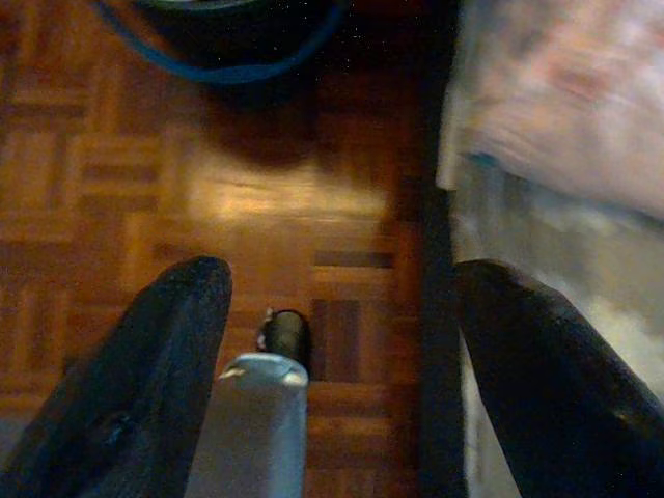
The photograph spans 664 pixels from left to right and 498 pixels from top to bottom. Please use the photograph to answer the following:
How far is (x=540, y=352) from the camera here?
0.07m

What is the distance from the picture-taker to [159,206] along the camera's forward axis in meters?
0.68

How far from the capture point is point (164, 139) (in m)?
0.69

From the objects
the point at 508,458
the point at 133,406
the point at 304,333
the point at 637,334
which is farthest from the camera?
the point at 304,333

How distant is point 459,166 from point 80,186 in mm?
610

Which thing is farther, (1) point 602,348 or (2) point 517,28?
(2) point 517,28

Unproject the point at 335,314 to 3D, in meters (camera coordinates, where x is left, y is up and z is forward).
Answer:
(-0.012, -0.105, 0.663)

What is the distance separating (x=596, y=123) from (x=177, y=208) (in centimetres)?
60.2

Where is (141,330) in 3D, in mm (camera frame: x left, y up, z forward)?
(30, -13, 67)

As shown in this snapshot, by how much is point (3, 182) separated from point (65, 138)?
0.407 ft

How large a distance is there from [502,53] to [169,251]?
0.57m

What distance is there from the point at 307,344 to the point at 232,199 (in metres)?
0.26

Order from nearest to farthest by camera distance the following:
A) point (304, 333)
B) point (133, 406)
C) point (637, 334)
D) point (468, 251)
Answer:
point (133, 406)
point (637, 334)
point (468, 251)
point (304, 333)

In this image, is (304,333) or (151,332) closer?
(151,332)

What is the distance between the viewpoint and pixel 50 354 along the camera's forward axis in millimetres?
662

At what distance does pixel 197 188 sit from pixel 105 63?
27.1 centimetres

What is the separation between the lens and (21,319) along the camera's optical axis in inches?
26.26

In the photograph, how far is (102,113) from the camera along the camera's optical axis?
692mm

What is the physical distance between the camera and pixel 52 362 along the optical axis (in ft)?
2.17

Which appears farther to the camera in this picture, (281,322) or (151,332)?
(281,322)

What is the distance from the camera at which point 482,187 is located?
0.36 meters

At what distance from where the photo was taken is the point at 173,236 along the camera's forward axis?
67.6 centimetres

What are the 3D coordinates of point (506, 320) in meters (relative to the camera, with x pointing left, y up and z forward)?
(-0.034, -0.013, 0.078)
